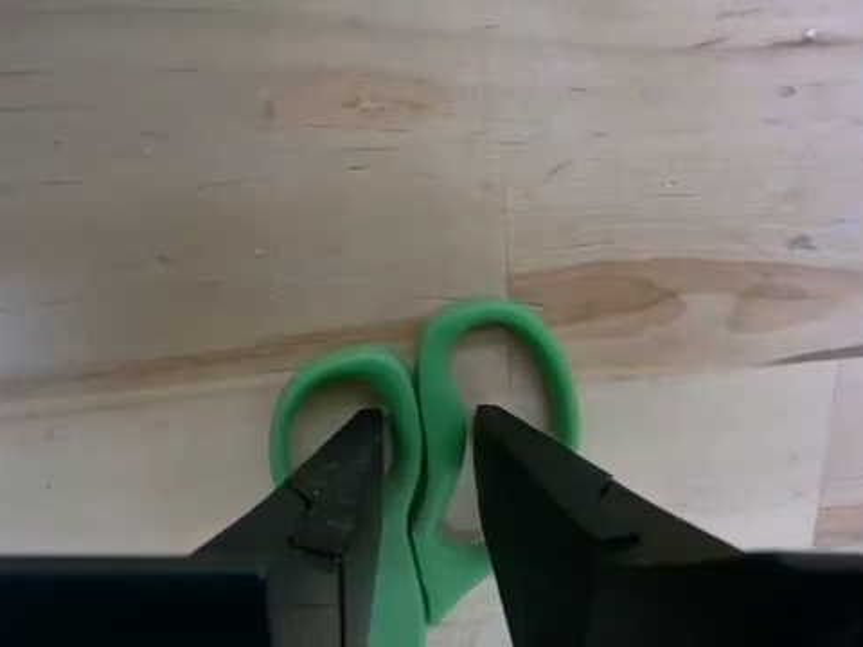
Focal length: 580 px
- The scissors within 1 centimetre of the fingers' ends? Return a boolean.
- false
